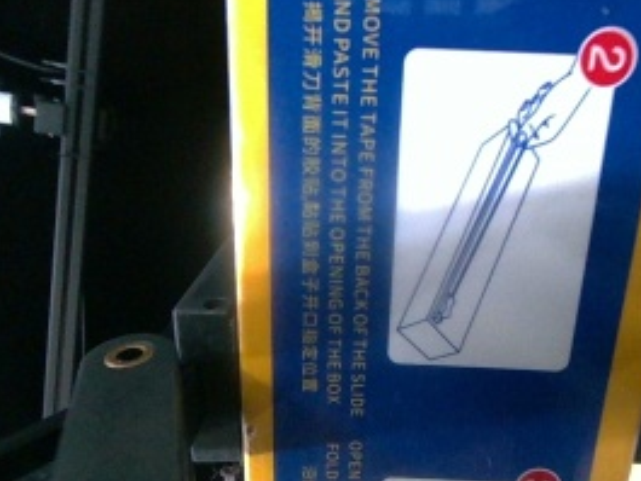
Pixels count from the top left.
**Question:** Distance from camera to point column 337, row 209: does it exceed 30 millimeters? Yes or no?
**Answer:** Yes

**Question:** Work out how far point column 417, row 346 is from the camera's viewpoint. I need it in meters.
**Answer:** Point column 417, row 346 sits about 0.072 meters away.

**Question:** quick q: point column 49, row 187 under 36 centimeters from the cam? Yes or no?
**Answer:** No

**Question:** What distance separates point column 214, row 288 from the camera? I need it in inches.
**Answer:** Roughly 3.2 inches from the viewpoint.

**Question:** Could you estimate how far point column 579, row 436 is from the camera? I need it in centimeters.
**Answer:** I'd estimate 7.3 centimeters.

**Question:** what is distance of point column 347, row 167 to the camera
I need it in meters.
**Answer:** Close to 0.066 meters.

